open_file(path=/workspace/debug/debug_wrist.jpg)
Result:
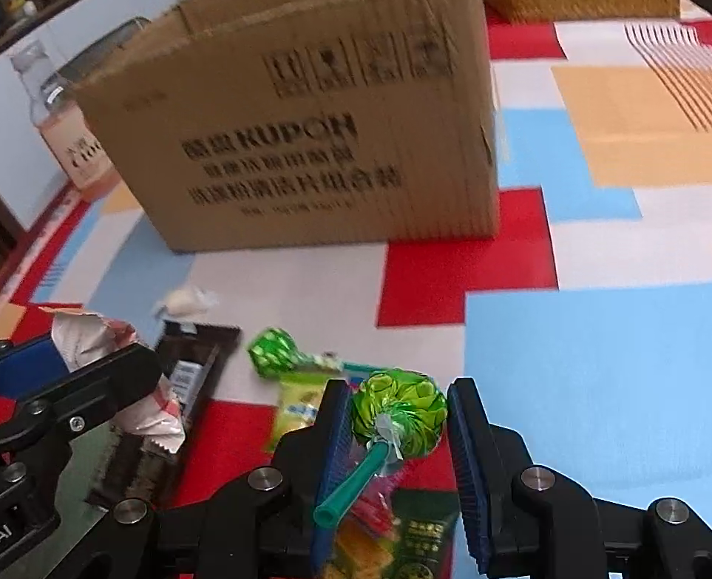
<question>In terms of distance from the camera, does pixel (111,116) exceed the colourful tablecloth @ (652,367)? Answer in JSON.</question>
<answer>{"estimate": true}</answer>
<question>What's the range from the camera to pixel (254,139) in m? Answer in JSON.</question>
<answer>{"estimate_m": 0.228}</answer>
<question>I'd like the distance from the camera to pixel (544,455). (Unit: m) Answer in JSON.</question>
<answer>{"estimate_m": 0.175}</answer>
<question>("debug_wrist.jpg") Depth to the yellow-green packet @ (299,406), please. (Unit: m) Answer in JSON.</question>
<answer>{"estimate_m": 0.211}</answer>
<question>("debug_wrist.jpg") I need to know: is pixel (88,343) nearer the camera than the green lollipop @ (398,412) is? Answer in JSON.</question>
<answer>{"estimate": false}</answer>
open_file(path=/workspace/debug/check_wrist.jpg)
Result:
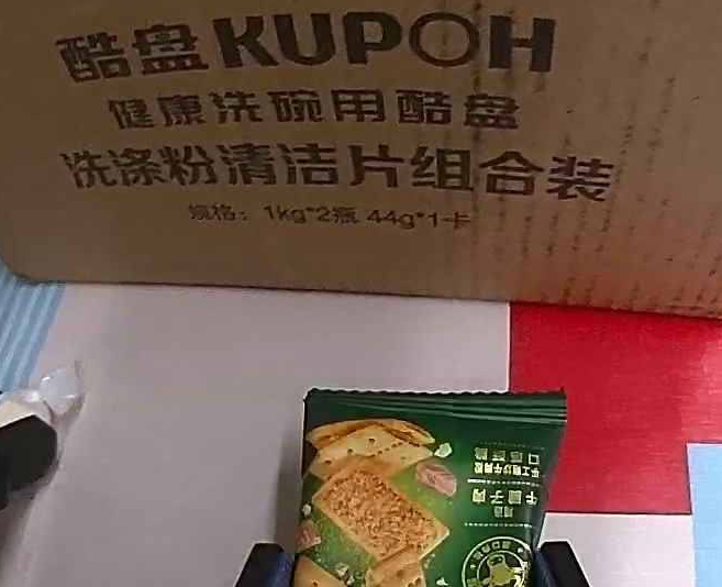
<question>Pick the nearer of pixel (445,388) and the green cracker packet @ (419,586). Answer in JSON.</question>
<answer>{"estimate": "green cracker packet @ (419,586)"}</answer>
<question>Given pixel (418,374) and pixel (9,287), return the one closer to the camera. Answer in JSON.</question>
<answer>{"estimate": "pixel (418,374)"}</answer>
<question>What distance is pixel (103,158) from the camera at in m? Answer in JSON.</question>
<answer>{"estimate_m": 0.163}</answer>
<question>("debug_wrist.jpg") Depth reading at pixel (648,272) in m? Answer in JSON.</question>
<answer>{"estimate_m": 0.213}</answer>
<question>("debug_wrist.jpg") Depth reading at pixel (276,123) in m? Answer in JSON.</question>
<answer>{"estimate_m": 0.217}</answer>
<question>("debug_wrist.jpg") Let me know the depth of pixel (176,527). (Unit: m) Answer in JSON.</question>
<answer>{"estimate_m": 0.070}</answer>
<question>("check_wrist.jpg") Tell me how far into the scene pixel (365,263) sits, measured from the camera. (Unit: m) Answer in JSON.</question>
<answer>{"estimate_m": 0.185}</answer>
